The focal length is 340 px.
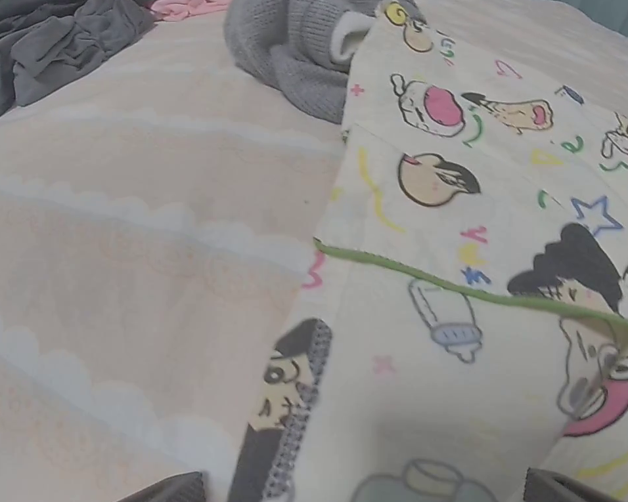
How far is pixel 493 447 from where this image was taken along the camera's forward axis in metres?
0.081

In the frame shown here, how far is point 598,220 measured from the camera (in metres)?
0.131

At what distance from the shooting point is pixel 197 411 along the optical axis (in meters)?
0.095

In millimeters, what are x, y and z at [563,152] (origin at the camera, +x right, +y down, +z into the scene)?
(141, -63, 165)

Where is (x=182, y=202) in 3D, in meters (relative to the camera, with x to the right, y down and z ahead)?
(-0.061, -0.024, 0.158)

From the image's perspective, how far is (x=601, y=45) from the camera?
48.3 cm

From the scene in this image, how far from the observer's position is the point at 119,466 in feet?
0.274

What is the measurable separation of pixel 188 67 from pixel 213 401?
27.6cm

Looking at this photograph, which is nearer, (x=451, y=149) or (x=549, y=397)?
(x=549, y=397)

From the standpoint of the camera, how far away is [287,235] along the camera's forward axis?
142 mm

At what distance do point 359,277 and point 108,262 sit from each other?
0.345 feet

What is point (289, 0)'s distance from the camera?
7.80 inches

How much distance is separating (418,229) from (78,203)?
0.549 feet

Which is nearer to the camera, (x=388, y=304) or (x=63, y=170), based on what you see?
(x=388, y=304)

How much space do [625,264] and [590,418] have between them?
7.8cm

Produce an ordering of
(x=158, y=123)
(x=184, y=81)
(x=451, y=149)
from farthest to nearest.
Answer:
1. (x=184, y=81)
2. (x=158, y=123)
3. (x=451, y=149)

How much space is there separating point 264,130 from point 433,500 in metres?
0.195

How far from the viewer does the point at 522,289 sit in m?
0.114

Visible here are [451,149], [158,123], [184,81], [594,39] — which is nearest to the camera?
[451,149]

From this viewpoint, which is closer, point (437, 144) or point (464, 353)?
point (464, 353)

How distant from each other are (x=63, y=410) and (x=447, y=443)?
12.6cm

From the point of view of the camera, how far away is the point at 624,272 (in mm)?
113

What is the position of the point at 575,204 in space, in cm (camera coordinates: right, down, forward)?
(12.6, -2.8, 13.9)
